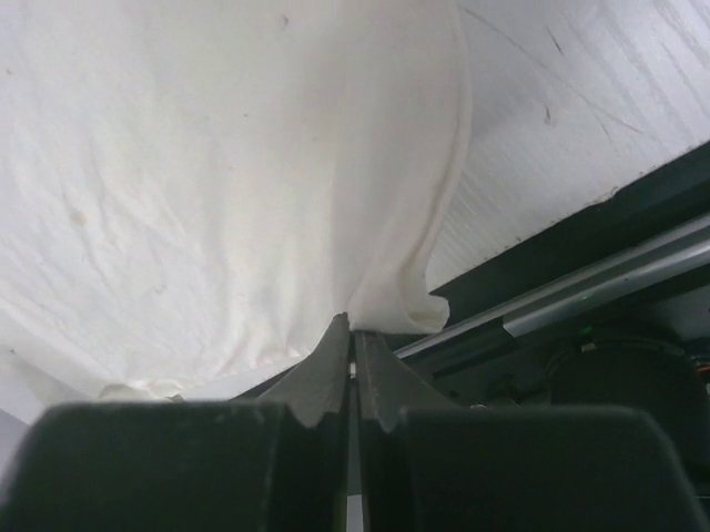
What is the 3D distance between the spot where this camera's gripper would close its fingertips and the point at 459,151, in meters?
0.080

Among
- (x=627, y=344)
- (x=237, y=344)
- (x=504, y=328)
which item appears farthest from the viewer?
(x=237, y=344)

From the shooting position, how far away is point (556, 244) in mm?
197

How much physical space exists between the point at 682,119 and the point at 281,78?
0.476ft

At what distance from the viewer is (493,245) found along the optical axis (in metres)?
0.198

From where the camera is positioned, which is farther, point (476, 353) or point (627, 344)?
point (476, 353)

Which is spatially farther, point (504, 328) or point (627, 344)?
point (504, 328)

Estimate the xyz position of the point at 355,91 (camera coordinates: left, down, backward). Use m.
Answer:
(0.000, -0.070, -0.168)

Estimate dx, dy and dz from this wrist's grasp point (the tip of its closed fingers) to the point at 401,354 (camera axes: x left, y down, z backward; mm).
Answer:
(-30, 36, -133)

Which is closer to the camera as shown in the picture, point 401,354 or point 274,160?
point 274,160

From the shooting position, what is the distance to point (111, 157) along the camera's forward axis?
234mm

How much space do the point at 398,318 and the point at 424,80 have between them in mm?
88

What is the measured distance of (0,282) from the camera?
38.0cm

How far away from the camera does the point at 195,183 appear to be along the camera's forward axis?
22.7 centimetres

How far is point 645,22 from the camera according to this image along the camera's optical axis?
12.9 cm

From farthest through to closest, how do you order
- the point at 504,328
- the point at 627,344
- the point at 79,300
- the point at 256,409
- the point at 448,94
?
the point at 79,300 > the point at 504,328 > the point at 627,344 > the point at 448,94 > the point at 256,409

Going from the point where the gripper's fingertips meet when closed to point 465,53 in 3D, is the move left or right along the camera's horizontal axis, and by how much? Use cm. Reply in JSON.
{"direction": "right", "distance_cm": 3.9}

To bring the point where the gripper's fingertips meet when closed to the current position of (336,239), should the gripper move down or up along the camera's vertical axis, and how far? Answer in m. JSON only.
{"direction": "up", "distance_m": 0.034}

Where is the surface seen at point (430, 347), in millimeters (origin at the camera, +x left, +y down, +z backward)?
(-46, 47, -267)

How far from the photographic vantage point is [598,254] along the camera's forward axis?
0.202 m

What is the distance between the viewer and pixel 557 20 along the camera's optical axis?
0.135 m

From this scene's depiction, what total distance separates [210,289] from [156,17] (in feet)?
0.533

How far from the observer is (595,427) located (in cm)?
3.2

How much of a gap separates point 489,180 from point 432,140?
0.096 feet

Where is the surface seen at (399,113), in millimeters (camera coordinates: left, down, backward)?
(-17, -62, -168)

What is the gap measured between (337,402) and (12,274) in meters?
0.408

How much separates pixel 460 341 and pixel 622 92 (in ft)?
0.496
